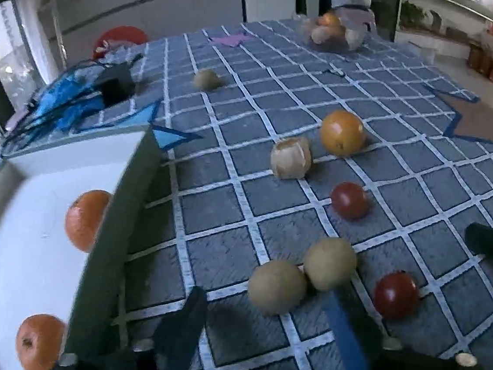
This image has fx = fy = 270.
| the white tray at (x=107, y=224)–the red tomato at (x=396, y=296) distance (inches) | 5.9 |
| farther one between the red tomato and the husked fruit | husked fruit |
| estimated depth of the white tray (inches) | 4.9 |
